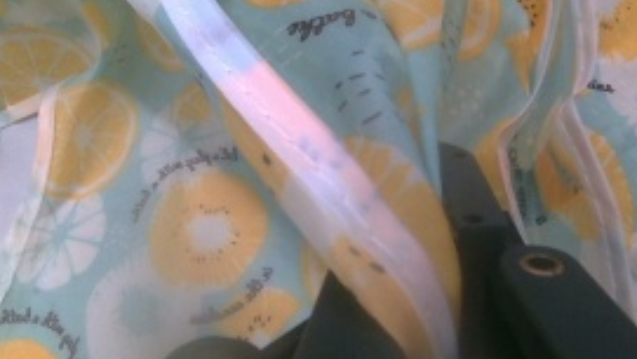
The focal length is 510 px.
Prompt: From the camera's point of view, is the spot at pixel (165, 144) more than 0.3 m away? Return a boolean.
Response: False

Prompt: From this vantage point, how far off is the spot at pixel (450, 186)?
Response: The camera is 0.092 m from the spot at pixel (450, 186).

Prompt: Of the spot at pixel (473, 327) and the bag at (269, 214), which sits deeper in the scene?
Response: The bag at (269, 214) is farther.

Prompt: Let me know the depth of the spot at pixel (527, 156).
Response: Its depth is about 0.157 m.

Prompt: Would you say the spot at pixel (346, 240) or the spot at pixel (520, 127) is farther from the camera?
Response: The spot at pixel (520, 127) sits farther back.

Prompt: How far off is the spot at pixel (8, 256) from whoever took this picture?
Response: The camera is 0.214 m from the spot at pixel (8, 256).

